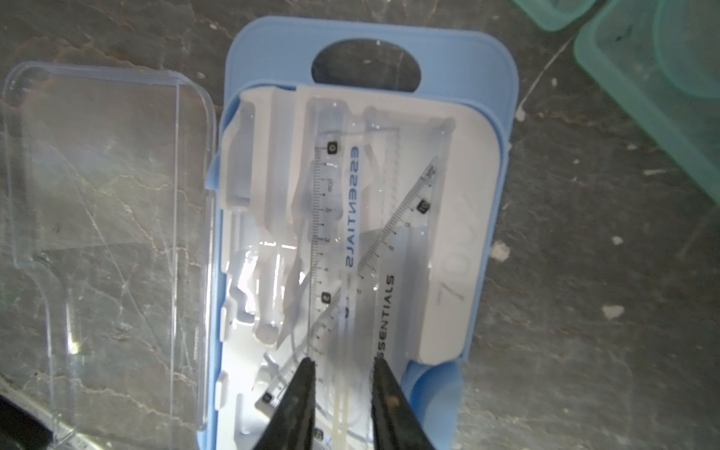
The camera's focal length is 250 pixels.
Are my fingertips within 4.7cm of the blue case near [468, 71]? True or false?
Answer: False
